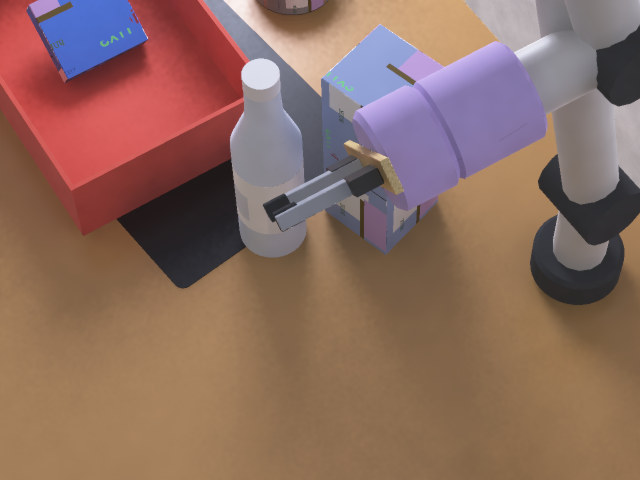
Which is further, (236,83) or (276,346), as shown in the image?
(236,83)

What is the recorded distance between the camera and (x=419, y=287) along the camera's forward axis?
1.475 metres

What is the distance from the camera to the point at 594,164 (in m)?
1.282

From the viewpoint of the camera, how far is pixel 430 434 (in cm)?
140.2

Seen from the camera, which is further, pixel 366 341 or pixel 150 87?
pixel 150 87

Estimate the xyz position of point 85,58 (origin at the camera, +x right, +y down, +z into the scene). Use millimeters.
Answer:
(-219, -170, 1572)

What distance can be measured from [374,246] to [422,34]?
0.243m

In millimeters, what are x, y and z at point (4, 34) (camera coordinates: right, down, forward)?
(-304, -198, 1623)

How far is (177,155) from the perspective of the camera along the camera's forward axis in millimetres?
1494

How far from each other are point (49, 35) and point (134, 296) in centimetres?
27.0

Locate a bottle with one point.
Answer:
[265, 161]

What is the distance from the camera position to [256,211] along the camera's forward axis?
1.430 m

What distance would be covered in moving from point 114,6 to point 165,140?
18.4 cm

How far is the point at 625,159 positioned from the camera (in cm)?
225.7

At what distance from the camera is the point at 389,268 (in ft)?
4.873

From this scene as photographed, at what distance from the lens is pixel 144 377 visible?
143.4cm

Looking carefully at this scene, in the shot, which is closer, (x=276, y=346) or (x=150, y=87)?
(x=276, y=346)

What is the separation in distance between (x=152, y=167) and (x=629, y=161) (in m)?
0.949
